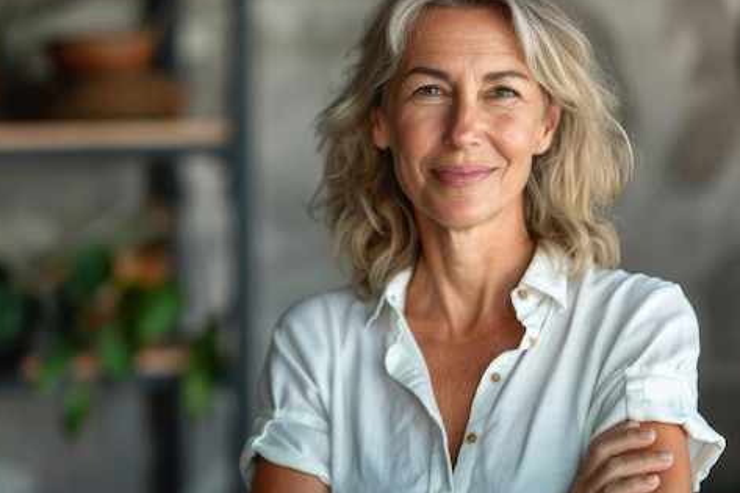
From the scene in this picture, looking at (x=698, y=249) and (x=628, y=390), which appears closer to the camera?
(x=628, y=390)

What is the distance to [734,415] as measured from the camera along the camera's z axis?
470 cm

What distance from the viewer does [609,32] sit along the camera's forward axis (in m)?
4.53

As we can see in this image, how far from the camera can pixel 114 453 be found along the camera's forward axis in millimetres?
4415

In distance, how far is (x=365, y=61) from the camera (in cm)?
203

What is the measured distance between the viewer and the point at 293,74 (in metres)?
4.36

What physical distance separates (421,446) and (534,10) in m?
0.52

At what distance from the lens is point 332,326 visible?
2.04 metres

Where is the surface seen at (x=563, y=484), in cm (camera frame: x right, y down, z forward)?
(22, 27, 186)

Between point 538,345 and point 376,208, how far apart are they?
1.00 ft

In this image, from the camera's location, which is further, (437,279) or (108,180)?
(108,180)

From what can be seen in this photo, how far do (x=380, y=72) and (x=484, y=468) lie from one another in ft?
1.61

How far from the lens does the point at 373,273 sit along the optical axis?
2.06 m

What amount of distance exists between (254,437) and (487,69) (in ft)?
1.72

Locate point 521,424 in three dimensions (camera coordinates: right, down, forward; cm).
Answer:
(17, 20, 188)

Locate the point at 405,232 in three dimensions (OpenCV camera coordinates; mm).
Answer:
(46, -18, 2097)

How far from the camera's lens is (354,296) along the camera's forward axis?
81.6 inches

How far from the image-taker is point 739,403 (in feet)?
15.4

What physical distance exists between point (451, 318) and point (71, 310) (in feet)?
6.90

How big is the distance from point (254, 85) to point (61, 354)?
0.96 m

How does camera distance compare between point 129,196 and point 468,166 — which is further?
point 129,196
